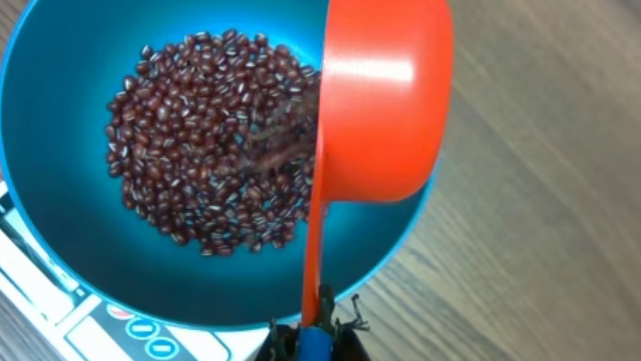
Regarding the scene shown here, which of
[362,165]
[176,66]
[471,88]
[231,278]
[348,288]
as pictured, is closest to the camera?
[362,165]

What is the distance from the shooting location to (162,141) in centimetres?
22.3

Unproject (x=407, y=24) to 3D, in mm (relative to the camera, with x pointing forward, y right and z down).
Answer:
(104, 20, -35)

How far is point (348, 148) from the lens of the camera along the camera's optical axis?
107 mm

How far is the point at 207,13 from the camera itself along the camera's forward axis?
0.755 ft

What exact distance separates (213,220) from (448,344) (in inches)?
6.46

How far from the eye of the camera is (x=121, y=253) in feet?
0.634

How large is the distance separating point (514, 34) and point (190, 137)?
9.42 inches

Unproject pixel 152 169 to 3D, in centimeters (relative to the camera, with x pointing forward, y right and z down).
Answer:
(22.0, -8.0, -0.5)

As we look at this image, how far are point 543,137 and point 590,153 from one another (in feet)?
0.127

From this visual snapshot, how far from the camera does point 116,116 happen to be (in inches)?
8.76

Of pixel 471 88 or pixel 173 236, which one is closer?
pixel 173 236

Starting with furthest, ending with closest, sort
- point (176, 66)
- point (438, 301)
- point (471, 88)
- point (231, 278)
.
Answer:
point (471, 88), point (438, 301), point (176, 66), point (231, 278)

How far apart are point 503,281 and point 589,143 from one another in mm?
120

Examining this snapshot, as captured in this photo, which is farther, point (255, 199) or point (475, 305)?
point (475, 305)

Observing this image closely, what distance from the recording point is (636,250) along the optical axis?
0.312 m

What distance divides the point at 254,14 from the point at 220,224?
4.23 inches

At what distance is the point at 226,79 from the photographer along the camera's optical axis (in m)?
0.235

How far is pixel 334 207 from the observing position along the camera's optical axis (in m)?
0.235

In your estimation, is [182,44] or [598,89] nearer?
[182,44]

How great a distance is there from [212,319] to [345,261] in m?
0.060

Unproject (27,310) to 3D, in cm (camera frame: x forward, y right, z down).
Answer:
(23.2, -14.9, 6.6)

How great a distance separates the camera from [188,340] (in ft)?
0.775
